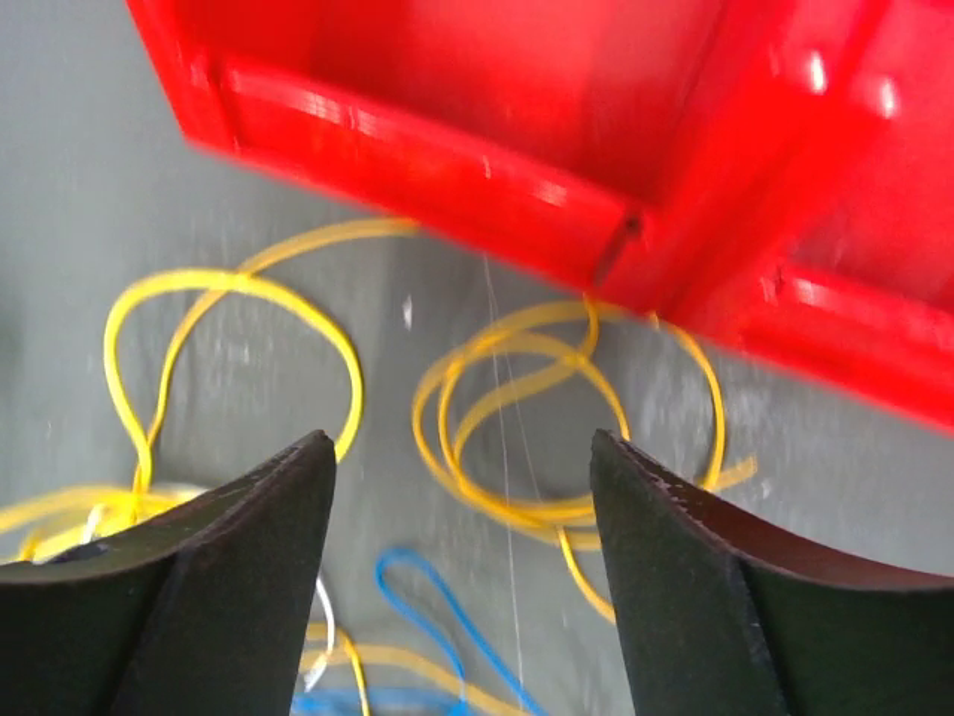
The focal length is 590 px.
How far does the camera sit from the red tray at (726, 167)? Answer in a sentence.
Answer: I'd estimate 9.2 centimeters.
Does the end effector need a leftward or rightward shift to align with the red tray? Answer in a sentence.
Answer: The answer is right.
